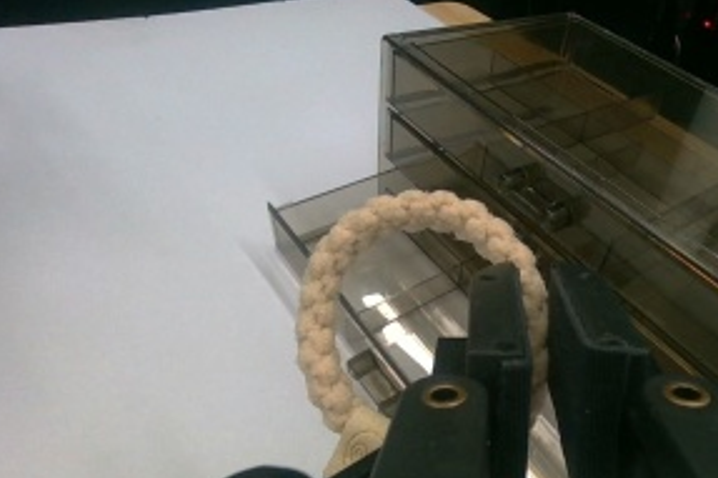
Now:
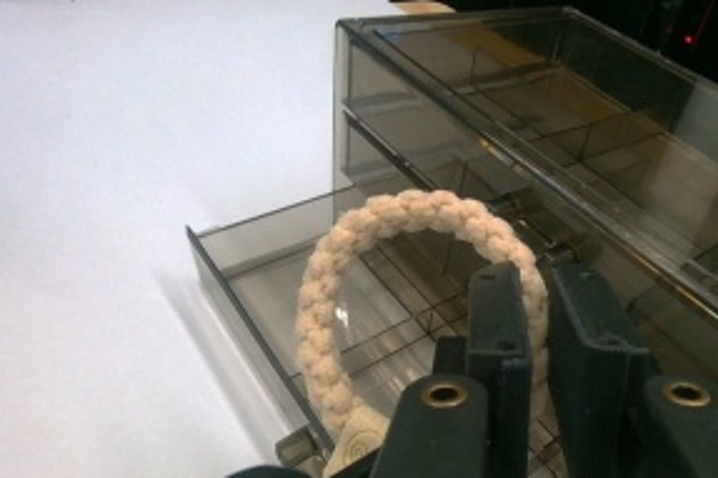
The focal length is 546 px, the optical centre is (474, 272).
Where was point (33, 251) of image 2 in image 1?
[146, 225]
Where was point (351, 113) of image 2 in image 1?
[394, 109]
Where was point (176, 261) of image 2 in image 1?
[255, 232]
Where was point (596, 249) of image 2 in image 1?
[588, 208]
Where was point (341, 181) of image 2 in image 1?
[385, 165]
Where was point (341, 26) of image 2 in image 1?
[386, 40]
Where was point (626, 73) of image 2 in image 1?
[621, 68]
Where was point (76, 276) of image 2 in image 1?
[180, 244]
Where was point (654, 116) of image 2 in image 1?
[647, 102]
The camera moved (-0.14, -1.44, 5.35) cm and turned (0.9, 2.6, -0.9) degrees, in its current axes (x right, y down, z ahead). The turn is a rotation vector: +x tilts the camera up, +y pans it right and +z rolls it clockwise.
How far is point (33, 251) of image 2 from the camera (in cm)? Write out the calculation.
Same point in image 1: (146, 225)
Lens distortion: small
Without the rotation = (146, 225) rotated by (-0.9, -2.6, 0.9) degrees = (113, 227)
Disparity in x = 113 - 33 = 80 px
Pixels from centre = 113 - 474 = -361 px
Depth = (focal length * move right - pixels from centre * move ahead) / disparity = (546 * (-0.14) - (-361) * 5.35) / 80 = (-76.44 - (-1931.35)) / 80 = 1854.91 / 80 = 23.2 cm
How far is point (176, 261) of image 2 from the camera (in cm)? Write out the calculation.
Same point in image 1: (255, 232)
Lens distortion: small
Without the rotation = (255, 232) rotated by (-0.9, -2.6, 0.9) degrees = (227, 236)
Disparity in x = 227 - 176 = 51 px
Pixels from centre = 227 - 474 = -247 px
Depth = (focal length * move right - pixels from centre * move ahead) / disparity = (546 * (-0.14) - (-247) * 5.35) / 51 = (-76.44 - (-1321.45)) / 51 = 1245.01 / 51 = 24.4 cm
